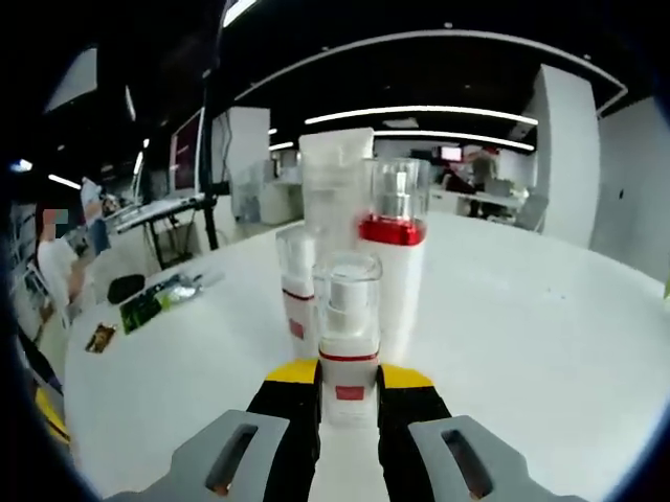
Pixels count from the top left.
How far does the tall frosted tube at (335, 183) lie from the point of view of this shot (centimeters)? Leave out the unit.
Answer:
13.7
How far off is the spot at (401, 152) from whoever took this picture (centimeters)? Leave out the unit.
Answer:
452.7
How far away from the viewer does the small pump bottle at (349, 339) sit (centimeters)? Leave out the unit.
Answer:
8.8
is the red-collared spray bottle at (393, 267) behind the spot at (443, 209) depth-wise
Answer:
No.
